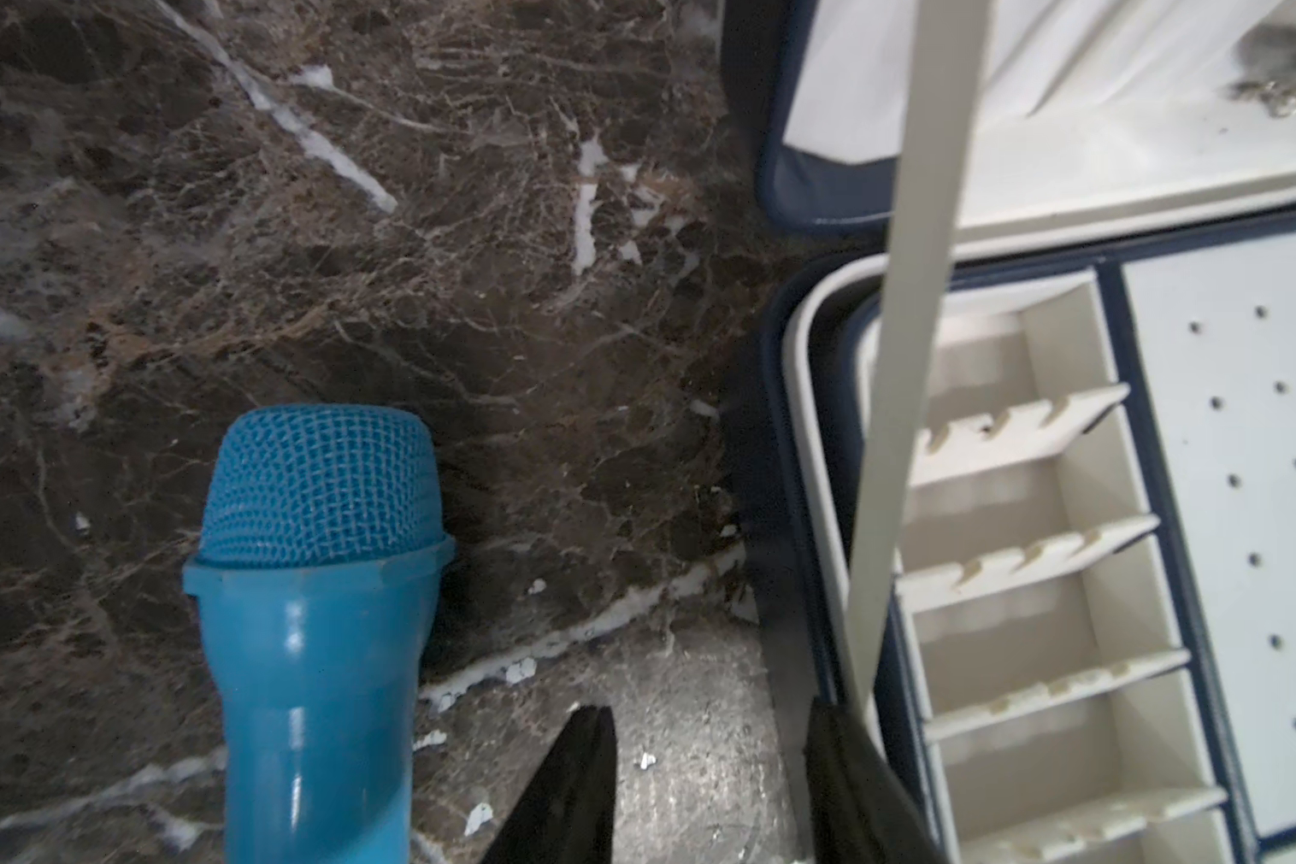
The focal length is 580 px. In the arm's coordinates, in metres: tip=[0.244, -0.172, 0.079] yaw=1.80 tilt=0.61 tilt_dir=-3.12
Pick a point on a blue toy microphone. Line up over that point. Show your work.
Blue toy microphone: at (311, 576)
Where the gripper would land: (677, 629)
Gap right in the picture ≈ -0.074 m
Gap up in the picture ≈ 0.022 m
Picture right, in the arm's axes = (cos(yaw), sin(yaw)) = (cos(1.80), sin(1.80)) = (-0.227, 0.974)
Picture up, in the arm's axes = (-sin(yaw), cos(yaw)) = (-0.974, -0.227)
Move = gap right × picture right + gap up × picture up = -0.074 × (-0.227, 0.974) + 0.022 × (-0.974, -0.227) = (-0.005, -0.077) m
Goal = tip + move = (0.244, -0.172) + (-0.005, -0.077) = (0.239, -0.249) m
Distance to move = √((-0.005)² + (-0.077)²) = 0.077 m
Lined up to begin with (within 0.02 m)? 0.077 ≥ 0.02, so no
